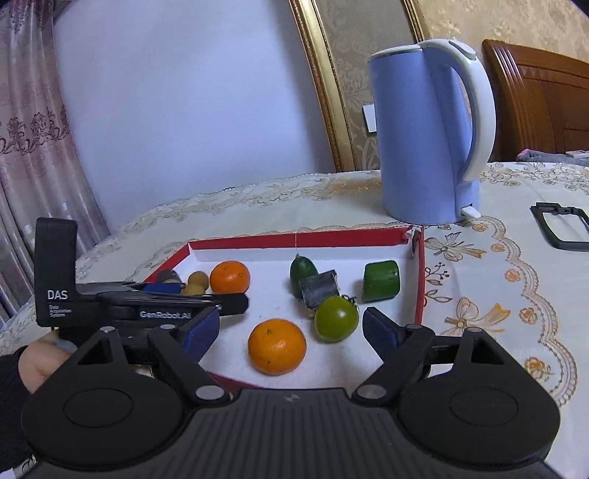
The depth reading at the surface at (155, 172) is 109.1 cm.
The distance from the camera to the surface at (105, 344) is 7.2 cm.
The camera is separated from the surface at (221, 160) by 102.2 cm.
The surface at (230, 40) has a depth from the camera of 78.6 cm.
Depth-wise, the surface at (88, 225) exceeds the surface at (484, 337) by 111.2 cm.
